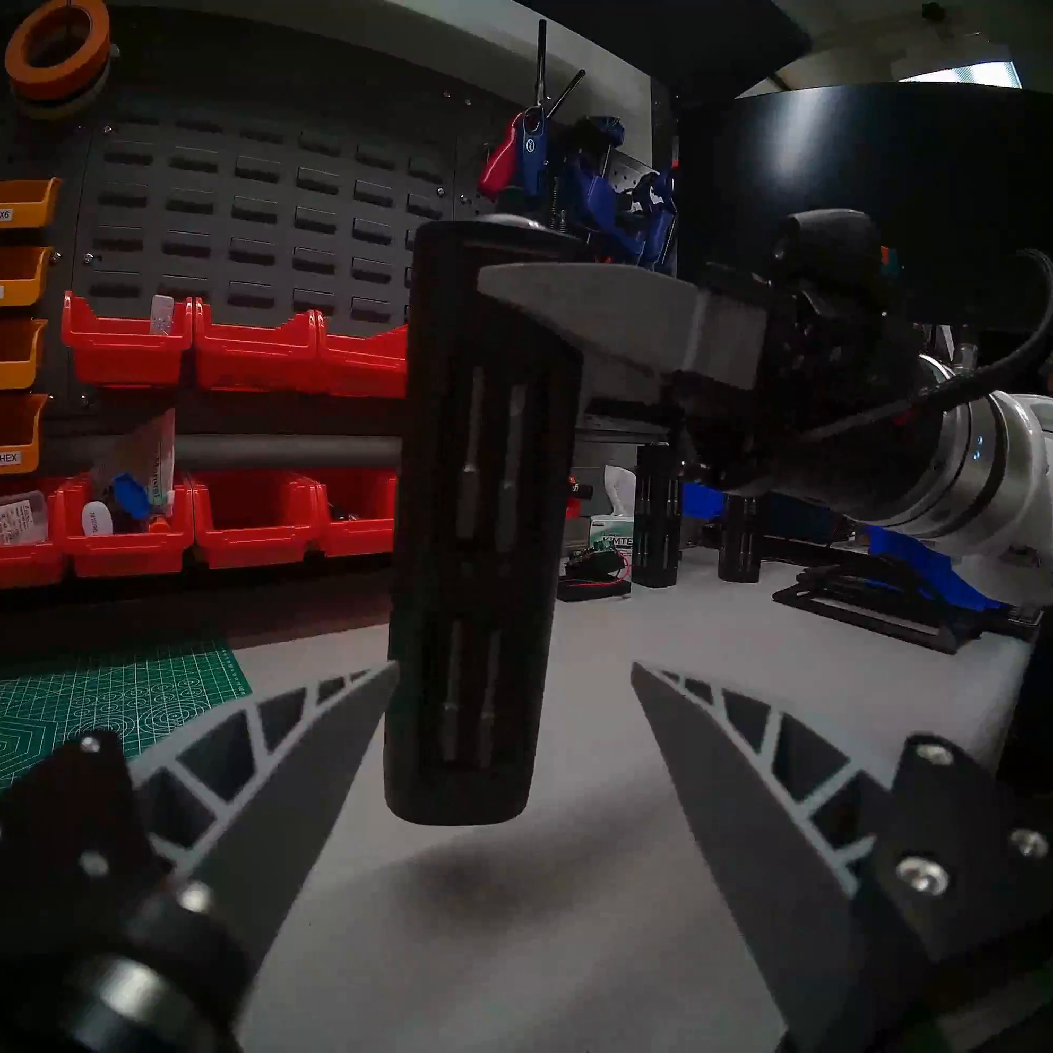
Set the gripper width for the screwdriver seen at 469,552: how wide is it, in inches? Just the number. 2.1
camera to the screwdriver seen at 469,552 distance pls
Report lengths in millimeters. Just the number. 163
